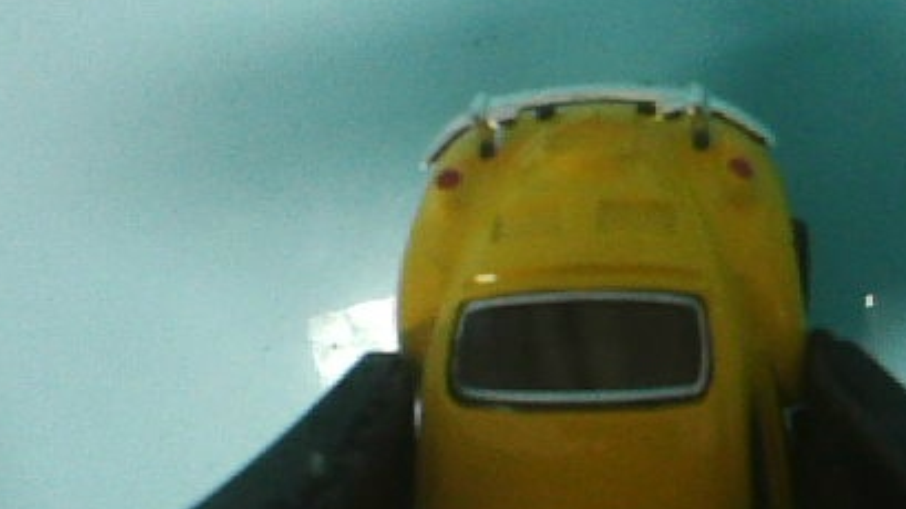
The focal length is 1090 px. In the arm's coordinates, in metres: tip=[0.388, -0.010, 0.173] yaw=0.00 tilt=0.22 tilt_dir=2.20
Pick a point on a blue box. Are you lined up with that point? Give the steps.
Blue box: at (162, 14)
Going straight down, the gripper lands at: (599, 478)
Gap right in the picture ≈ -0.072 m
Gap up in the picture ≈ 0.044 m
Picture right, in the arm's axes = (cos(yaw), sin(yaw)) = (cos(0.00), sin(0.00)) = (1.000, 0.000)
Picture up, in the arm's axes = (-sin(yaw), cos(yaw)) = (0.000, 1.000)
Move = gap right × picture right + gap up × picture up = -0.072 × (1.000, 0.000) + 0.044 × (0.000, 1.000) = (-0.072, 0.044) m
New position = tip + move = (0.388, -0.010) + (-0.072, 0.044) = (0.316, 0.034) m
Distance to move = √((-0.072)² + 0.044²) = 0.084 m
Lined up (within 0.02 m)? 0.084 ≥ 0.02, so no
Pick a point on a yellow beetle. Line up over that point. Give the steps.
Yellow beetle: at (603, 437)
Going straight down, the gripper lands at: (599, 478)
Gap right in the picture ≈ 0.002 m
Gap up in the picture ≈ 0.009 m
Picture right, in the arm's axes = (cos(yaw), sin(yaw)) = (cos(0.00), sin(0.00)) = (1.000, 0.000)
Picture up, in the arm's axes = (-sin(yaw), cos(yaw)) = (0.000, 1.000)
Move = gap right × picture right + gap up × picture up = 0.002 × (1.000, 0.000) + 0.009 × (0.000, 1.000) = (0.002, 0.009) m
New position = tip + move = (0.388, -0.010) + (0.002, 0.009) = (0.390, -0.001) m
Distance to move = √(0.002² + 0.009²) = 0.009 m
Lined up already (within 0.02 m)? 0.009 < 0.02, so yes
